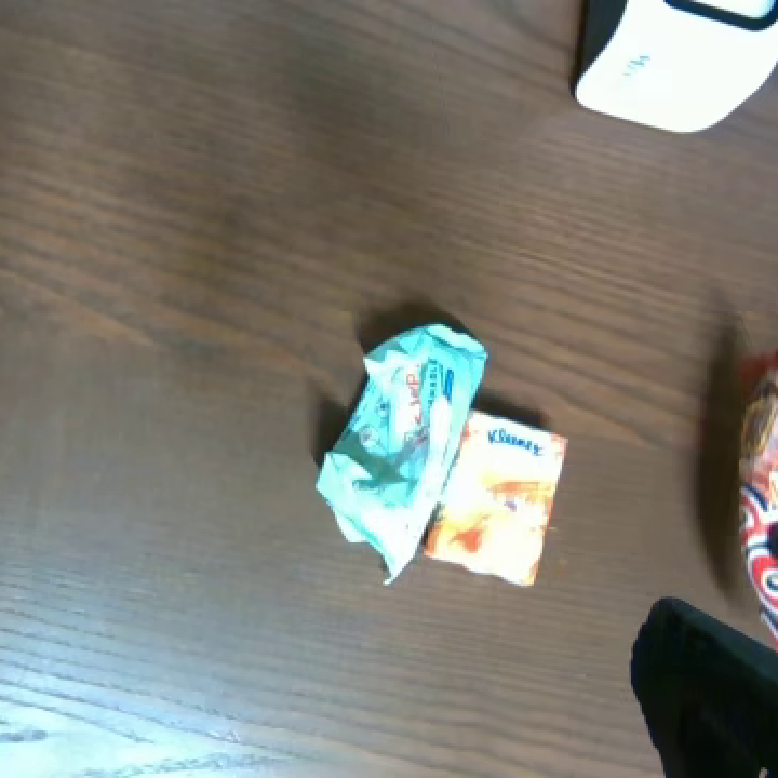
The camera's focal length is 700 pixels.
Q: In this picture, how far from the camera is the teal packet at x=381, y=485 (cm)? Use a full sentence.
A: The camera sees the teal packet at x=381, y=485 at a depth of 30.8 cm.
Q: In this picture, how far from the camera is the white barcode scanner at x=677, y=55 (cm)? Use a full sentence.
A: The camera sees the white barcode scanner at x=677, y=55 at a depth of 34.4 cm.
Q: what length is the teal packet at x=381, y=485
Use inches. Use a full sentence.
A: The estimated length of the teal packet at x=381, y=485 is 4.2 in.
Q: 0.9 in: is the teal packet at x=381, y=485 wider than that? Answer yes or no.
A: Yes.
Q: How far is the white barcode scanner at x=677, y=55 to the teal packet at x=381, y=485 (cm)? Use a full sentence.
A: The white barcode scanner at x=677, y=55 and the teal packet at x=381, y=485 sit about 25.9 cm from each other.
